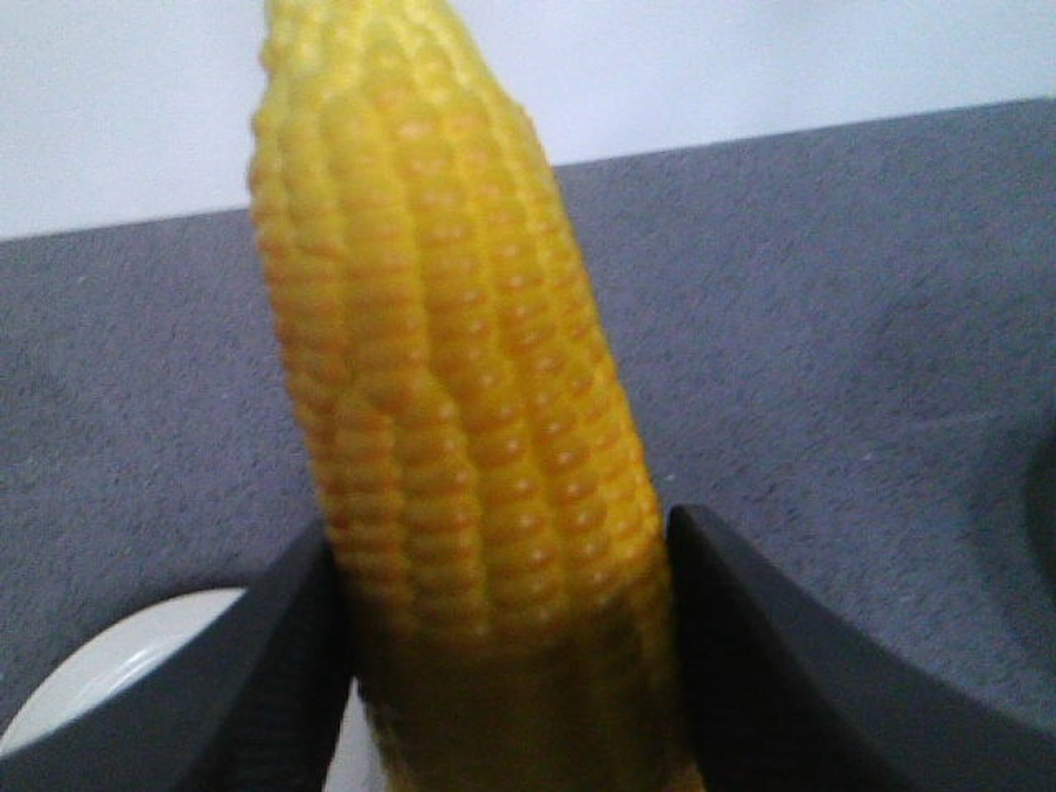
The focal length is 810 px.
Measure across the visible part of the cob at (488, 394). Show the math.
Real size ≈ 4.0 cm
Endpoints: (305, 439), (615, 364)
Size in pixels = √((615 − 305)² + (439 − 364)²) = 319 px
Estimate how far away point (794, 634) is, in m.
0.08
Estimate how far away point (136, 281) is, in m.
0.53
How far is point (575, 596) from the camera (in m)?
0.10
